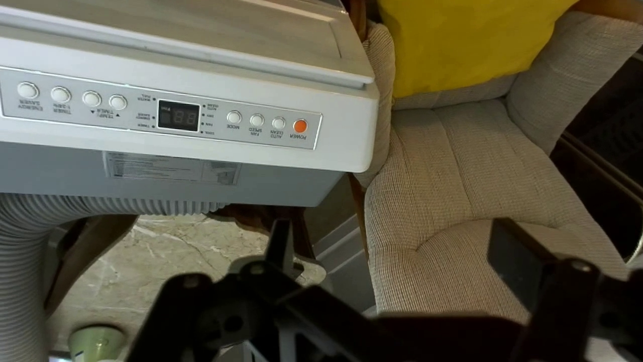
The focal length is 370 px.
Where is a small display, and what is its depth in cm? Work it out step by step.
Pixel: (179, 116)
Edge pixels: (176, 129), (179, 103)
Span in the image = √((179 − 176)² + (129 − 103)²) = 26 px
True span ≈ 2.9 cm
Depth = focal length × true span ÷ span in the image = 370 × 2.9 ÷ 26 = 41.3 cm
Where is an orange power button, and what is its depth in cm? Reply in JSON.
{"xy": [300, 125], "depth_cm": 44.2}
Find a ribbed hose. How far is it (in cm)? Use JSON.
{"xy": [20, 281], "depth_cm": 76.6}
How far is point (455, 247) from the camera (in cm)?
77.9
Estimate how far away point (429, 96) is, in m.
0.96
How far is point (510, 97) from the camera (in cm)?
102.8
